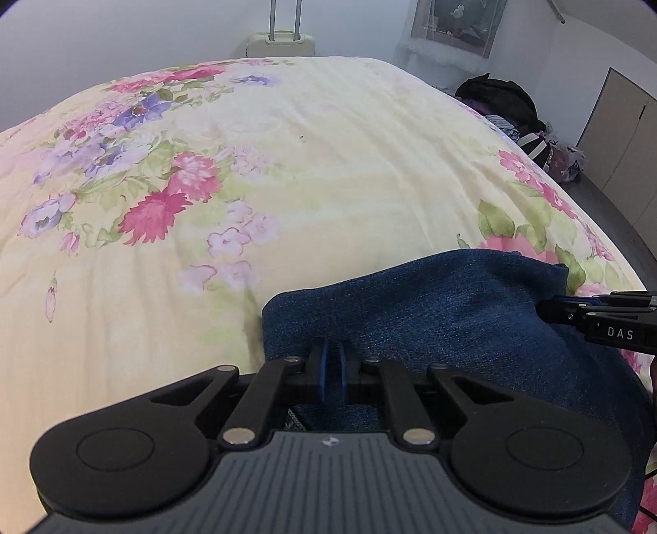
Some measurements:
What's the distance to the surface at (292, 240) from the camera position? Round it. 22 cm
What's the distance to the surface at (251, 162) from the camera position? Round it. 28 cm
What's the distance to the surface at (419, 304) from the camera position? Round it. 17 cm
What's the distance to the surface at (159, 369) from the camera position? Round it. 15 cm
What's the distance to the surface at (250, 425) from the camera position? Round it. 6 cm
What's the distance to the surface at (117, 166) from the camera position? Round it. 27 cm
